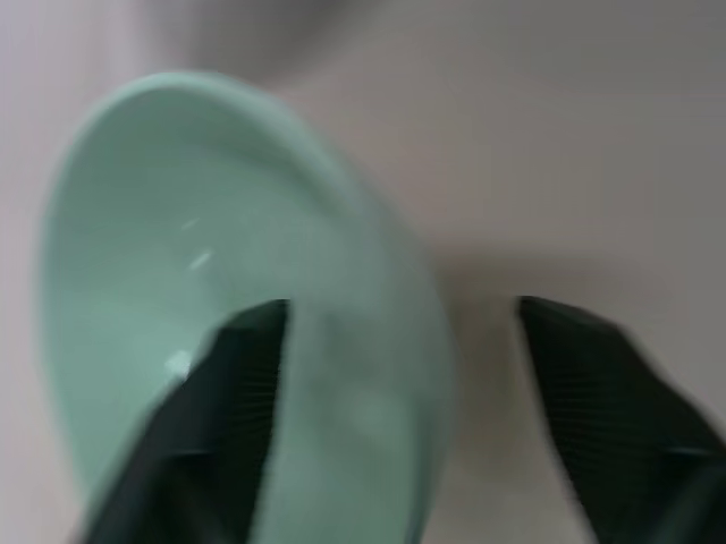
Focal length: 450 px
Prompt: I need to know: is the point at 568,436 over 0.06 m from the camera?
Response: Yes

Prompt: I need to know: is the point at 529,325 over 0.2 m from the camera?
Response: No

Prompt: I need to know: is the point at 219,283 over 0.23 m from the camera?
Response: No

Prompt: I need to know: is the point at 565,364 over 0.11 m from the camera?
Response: No

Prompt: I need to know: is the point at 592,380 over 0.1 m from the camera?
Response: No

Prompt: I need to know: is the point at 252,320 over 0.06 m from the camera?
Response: Yes

